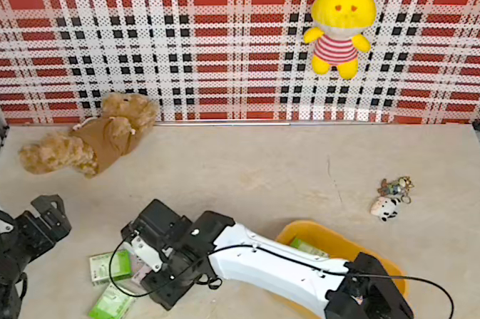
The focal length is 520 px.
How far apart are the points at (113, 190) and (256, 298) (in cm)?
39.1
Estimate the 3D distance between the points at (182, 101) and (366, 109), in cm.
44.5
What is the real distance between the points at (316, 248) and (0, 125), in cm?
80.2
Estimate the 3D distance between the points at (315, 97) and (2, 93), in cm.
73.4
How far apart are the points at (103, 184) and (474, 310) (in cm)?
77.3
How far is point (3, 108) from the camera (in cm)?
125.0
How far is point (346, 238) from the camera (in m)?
0.969
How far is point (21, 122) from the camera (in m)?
1.279
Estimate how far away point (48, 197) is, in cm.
77.1
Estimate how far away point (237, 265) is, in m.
0.666
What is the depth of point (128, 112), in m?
1.137
